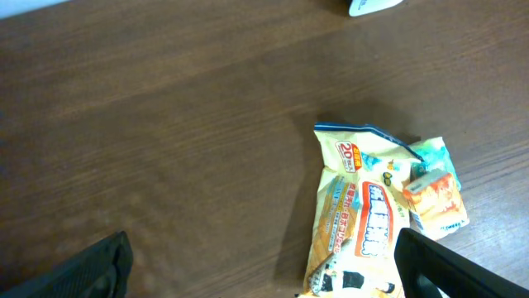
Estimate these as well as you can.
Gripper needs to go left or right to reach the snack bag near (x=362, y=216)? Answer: right
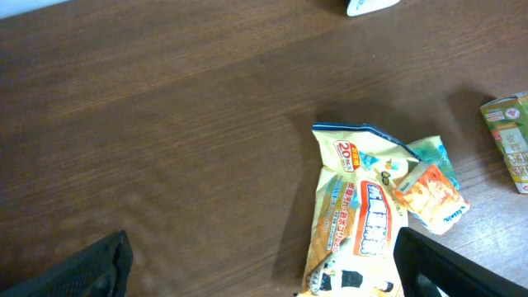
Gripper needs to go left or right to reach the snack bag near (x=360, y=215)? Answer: right
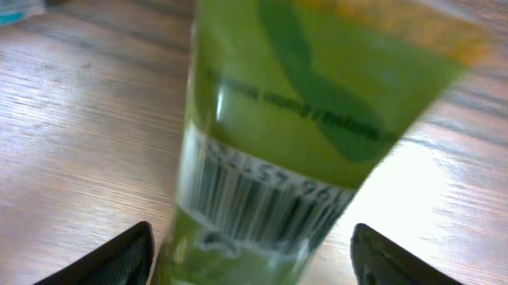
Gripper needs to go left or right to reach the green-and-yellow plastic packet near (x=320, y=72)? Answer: right
